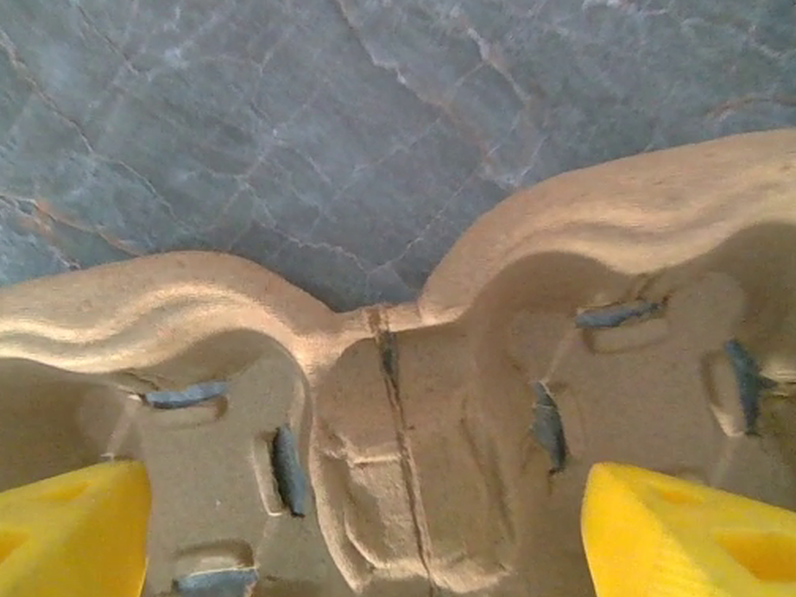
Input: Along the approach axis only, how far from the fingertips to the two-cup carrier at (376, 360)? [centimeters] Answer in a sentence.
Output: To be level with the two-cup carrier at (376, 360), the gripper must still advance 2.7 cm.
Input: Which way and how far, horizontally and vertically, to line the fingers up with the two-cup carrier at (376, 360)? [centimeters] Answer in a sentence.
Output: The sideways and vertical offset from the gripper's axis to the two-cup carrier at (376, 360) is 0.2 cm right and 0.5 cm up.
